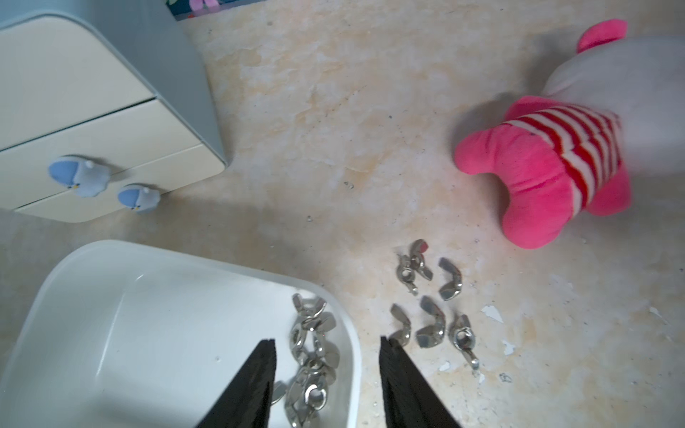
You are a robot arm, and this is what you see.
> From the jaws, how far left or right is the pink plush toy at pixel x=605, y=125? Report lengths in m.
0.197 m to the right to line up with the pink plush toy at pixel x=605, y=125.
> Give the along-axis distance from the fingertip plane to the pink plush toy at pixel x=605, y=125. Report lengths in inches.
4.7 in.
